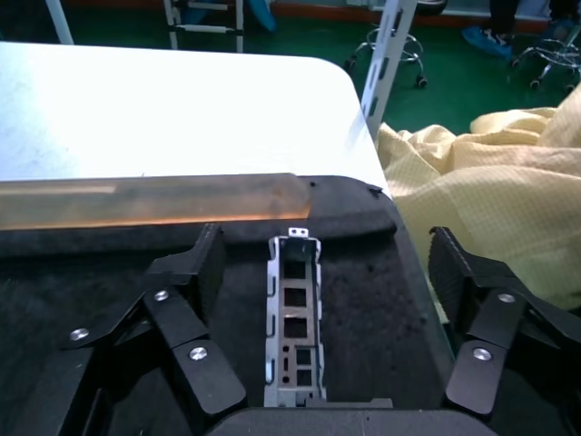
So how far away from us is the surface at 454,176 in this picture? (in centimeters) 38.0 centimetres
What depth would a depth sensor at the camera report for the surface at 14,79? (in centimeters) 39.6 centimetres
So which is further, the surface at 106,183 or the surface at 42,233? the surface at 106,183
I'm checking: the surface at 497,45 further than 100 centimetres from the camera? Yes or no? yes
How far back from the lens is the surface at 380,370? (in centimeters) 24.1 centimetres
